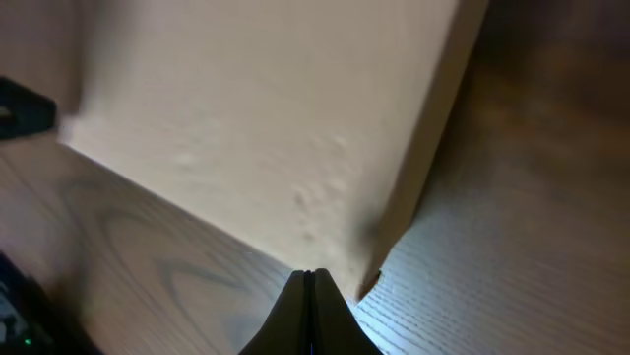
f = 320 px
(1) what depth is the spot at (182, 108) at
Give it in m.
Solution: Depth: 0.142 m.
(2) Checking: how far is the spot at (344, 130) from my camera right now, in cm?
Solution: The depth is 10.9 cm.
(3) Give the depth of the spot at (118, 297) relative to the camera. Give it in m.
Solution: I'd estimate 0.349 m.
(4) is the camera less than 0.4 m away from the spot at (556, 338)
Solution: Yes
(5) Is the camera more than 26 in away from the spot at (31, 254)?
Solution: No
